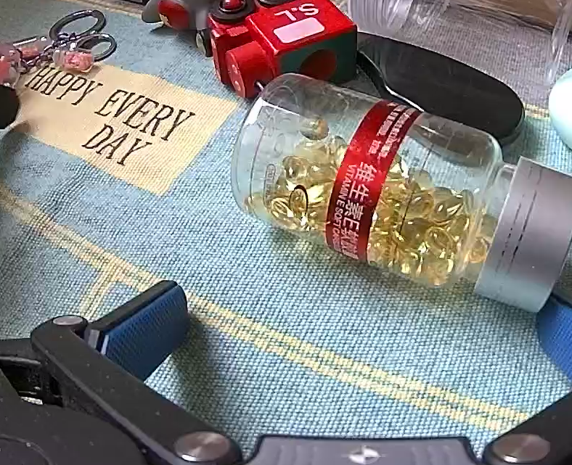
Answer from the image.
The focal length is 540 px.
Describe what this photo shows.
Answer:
A black gripper reaches over a woven blue cloth with yellow lines and a tan patch of printed words. A clear container of golden capsules lies on its side in front of it. Behind that are a red toy, a smooth black rounded object and a few other small items.
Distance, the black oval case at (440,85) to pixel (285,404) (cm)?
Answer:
12.8 centimetres
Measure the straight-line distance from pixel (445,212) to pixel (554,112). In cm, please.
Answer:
9.0 centimetres
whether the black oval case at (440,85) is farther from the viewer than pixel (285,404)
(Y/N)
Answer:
Y
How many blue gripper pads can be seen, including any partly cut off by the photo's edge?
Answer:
There are two blue gripper pads in view.
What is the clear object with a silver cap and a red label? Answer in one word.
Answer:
Bottle
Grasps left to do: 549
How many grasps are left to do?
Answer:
549 grasps
